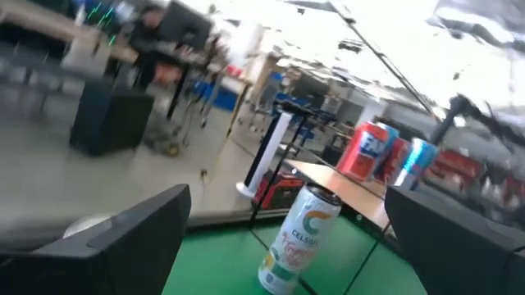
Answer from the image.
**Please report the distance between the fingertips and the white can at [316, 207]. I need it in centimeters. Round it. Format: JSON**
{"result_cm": 23}

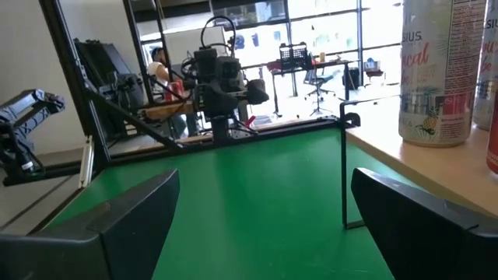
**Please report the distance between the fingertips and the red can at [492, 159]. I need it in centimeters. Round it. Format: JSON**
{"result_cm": 17}

